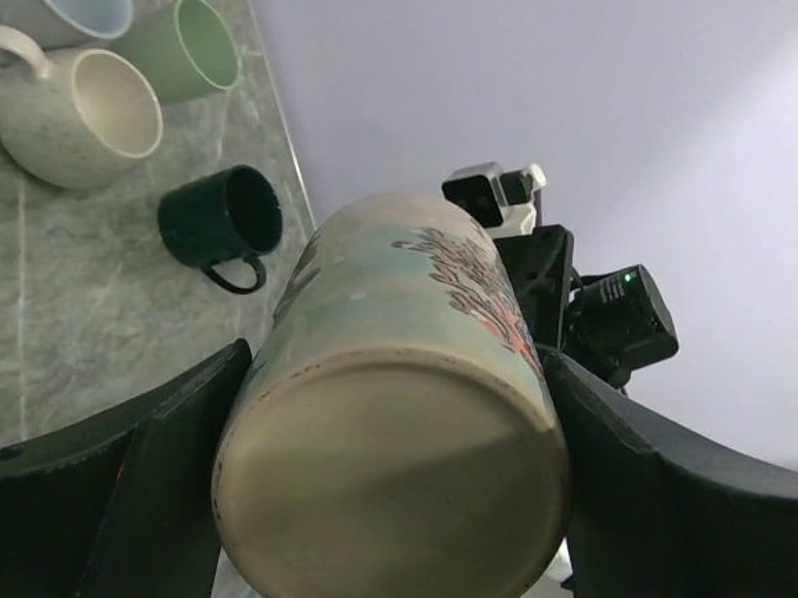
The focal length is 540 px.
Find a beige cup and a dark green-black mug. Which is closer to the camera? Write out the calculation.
Beige cup: at (390, 472), depth ≈ 10.0 cm
Dark green-black mug: at (221, 218), depth ≈ 48.6 cm
Depths: 10.0 < 48.6
Closer: beige cup
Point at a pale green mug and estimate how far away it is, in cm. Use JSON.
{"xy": [181, 47], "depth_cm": 43.4}
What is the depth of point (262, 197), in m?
0.555
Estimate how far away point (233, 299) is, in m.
0.598
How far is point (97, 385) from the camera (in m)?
0.429
